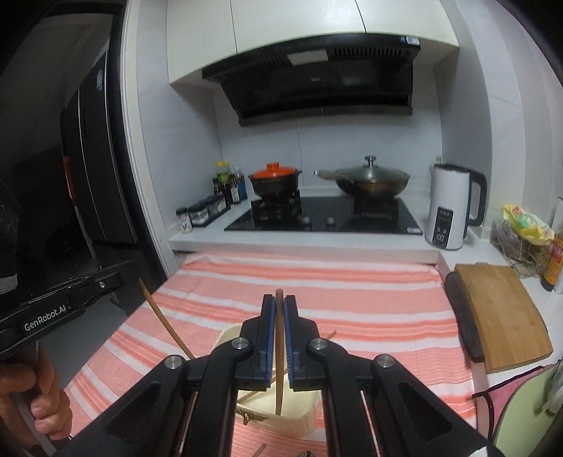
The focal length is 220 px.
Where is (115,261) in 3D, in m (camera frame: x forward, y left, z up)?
(1.097, 1.035, -0.115)

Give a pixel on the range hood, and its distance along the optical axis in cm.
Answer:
(317, 81), 74.4 cm

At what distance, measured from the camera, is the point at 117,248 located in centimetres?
100.8

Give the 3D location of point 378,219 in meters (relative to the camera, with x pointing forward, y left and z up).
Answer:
(0.755, -0.383, 0.089)

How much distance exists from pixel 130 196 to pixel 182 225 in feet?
0.900

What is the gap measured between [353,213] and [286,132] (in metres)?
0.584

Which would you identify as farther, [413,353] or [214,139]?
[214,139]

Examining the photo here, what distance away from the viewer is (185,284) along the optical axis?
65.2 cm

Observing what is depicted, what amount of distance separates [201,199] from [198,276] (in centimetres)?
53.4

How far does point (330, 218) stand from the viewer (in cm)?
75.9

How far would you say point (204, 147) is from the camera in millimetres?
1064

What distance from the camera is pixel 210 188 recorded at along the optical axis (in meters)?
1.136

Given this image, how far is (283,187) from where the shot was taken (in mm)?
897

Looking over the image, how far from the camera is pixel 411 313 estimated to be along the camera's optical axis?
0.411 m

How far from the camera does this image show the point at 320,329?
0.431 meters

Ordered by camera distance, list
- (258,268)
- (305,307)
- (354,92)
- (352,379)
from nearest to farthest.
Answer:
(352,379) < (305,307) < (258,268) < (354,92)

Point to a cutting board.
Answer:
(500, 313)

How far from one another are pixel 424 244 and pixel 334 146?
700 millimetres
